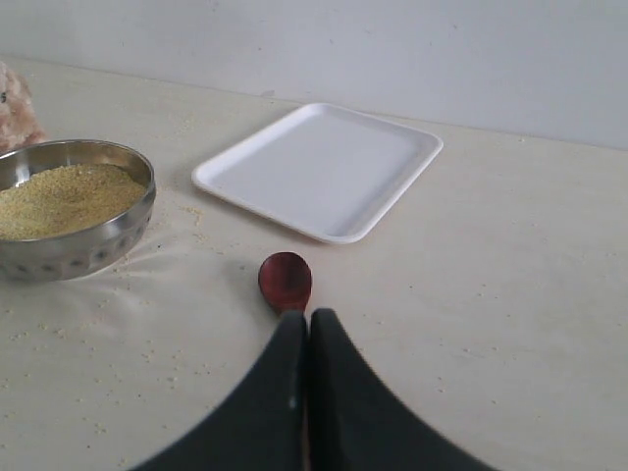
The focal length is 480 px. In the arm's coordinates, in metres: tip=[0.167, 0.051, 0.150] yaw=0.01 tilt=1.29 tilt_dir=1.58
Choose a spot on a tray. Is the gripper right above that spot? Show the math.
Tray: at (326, 171)
Where the gripper would land: below the picture
Error right in the picture ≈ 0.024 m
Error up in the picture ≈ 0.381 m
Picture right, in the arm's axes = (cos(yaw), sin(yaw)) = (cos(0.01), sin(0.01)) = (1.000, 0.010)
Picture up, in the arm's axes = (-sin(yaw), cos(yaw)) = (-0.010, 1.000)
Move = error right * picture right + error up * picture up = 0.024 * (1.000, 0.010) + 0.381 * (-0.010, 1.000) = (0.020, 0.381) m
Target = tip + move = (0.167, 0.051) + (0.020, 0.381) = (0.187, 0.432) m
Distance to move = sqrt(0.020^2 + 0.381^2) = 0.382 m
Lined up (within 0.02 m)? 0.382 >= 0.02, so no
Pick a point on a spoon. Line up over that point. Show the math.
Spoon: at (285, 277)
Where the gripper would land: below the picture
Error right in the picture ≈ -0.014 m
Error up in the picture ≈ 0.195 m
Picture right, in the arm's axes = (cos(yaw), sin(yaw)) = (cos(0.01), sin(0.01)) = (1.000, 0.010)
Picture up, in the arm's axes = (-sin(yaw), cos(yaw)) = (-0.010, 1.000)
Move = error right * picture right + error up * picture up = -0.014 * (1.000, 0.010) + 0.195 * (-0.010, 1.000) = (-0.016, 0.195) m
Target = tip + move = (0.167, 0.051) + (-0.016, 0.195) = (0.151, 0.246) m
Distance to move = sqrt((-0.016)^2 + 0.195^2) = 0.196 m
Lined up already (within 0.02 m)? 0.196 >= 0.02, so no
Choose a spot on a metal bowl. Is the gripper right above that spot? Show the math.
Metal bowl: at (77, 254)
Where the gripper would land: below the picture
Error right in the picture ≈ -0.153 m
Error up in the picture ≈ 0.171 m
Picture right, in the arm's axes = (cos(yaw), sin(yaw)) = (cos(0.01), sin(0.01)) = (1.000, 0.010)
Picture up, in the arm's axes = (-sin(yaw), cos(yaw)) = (-0.010, 1.000)
Move = error right * picture right + error up * picture up = -0.153 * (1.000, 0.010) + 0.171 * (-0.010, 1.000) = (-0.155, 0.169) m
Target = tip + move = (0.167, 0.051) + (-0.155, 0.169) = (0.012, 0.220) m
Distance to move = sqrt((-0.155)^2 + 0.169^2) = 0.229 m
Lined up (within 0.02 m)? 0.229 >= 0.02, so no
